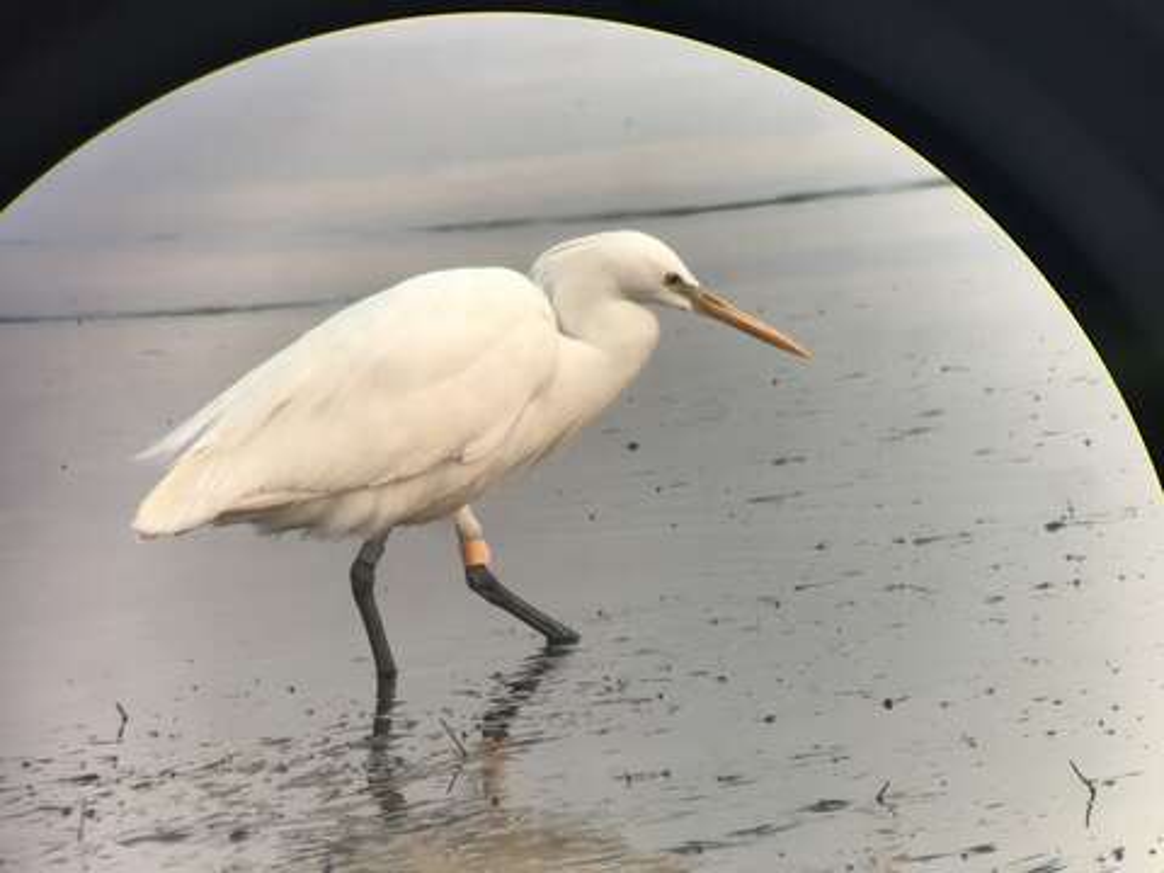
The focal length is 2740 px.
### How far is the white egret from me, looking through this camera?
The white egret appears at a camera distance of 1.92 metres.

